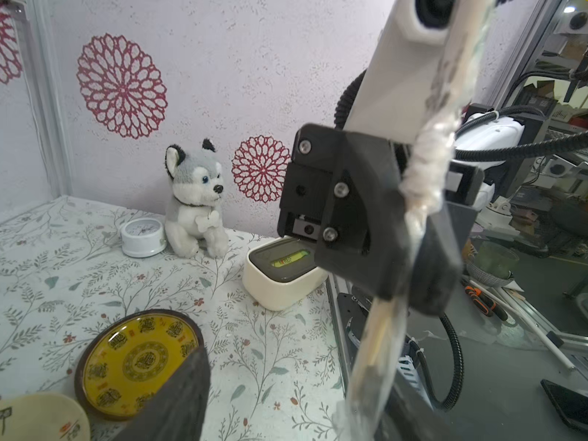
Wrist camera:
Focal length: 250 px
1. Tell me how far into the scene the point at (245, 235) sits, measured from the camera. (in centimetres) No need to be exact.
69 cm
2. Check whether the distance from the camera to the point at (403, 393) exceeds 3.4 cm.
yes
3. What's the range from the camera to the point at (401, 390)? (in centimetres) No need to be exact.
7 cm
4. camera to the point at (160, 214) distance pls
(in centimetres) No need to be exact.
68 cm
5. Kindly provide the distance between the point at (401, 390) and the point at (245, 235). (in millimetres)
638 mm
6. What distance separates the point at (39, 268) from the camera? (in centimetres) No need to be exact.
44 cm
